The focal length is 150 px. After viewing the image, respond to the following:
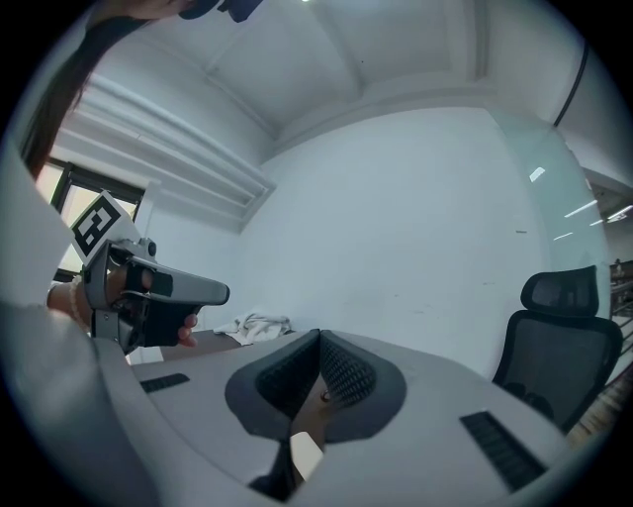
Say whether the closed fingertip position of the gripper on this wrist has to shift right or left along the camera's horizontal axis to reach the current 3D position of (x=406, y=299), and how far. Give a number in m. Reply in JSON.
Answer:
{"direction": "right", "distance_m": 0.516}

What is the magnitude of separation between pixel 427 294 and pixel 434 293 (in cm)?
4.0

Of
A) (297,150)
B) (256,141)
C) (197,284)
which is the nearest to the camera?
(197,284)

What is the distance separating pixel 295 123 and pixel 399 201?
229.2 cm

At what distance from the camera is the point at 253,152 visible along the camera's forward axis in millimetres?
1826

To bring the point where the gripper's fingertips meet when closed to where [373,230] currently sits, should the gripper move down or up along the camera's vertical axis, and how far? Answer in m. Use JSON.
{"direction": "up", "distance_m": 0.223}

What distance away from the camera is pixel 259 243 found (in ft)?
4.968

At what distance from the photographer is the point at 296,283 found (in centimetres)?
117.4

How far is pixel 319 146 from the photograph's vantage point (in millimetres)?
1373

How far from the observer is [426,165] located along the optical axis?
2.701 ft

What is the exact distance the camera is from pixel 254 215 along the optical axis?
1679mm

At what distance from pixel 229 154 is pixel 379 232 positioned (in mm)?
1367

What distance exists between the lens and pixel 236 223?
1792 mm

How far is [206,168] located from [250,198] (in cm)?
67.2

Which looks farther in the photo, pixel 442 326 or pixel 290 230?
pixel 290 230

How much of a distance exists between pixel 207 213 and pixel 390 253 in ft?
6.099

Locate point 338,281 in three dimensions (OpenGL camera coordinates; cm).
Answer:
(14.0, -17.2, -99.8)

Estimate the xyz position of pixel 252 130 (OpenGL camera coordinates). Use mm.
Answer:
(-993, 1919, -1788)

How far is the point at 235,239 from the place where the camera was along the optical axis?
1.763 metres

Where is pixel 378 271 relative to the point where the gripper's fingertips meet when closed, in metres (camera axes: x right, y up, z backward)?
(0.376, -0.043, -0.775)

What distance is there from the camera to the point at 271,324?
0.835m

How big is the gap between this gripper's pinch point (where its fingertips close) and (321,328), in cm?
99.2

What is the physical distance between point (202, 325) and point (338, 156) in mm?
2153

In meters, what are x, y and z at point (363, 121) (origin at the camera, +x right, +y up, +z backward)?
(0.452, 1.339, -1.163)

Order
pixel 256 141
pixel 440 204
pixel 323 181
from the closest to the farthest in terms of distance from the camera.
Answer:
1. pixel 440 204
2. pixel 323 181
3. pixel 256 141

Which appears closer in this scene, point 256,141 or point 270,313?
point 270,313

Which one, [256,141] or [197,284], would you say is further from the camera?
[256,141]
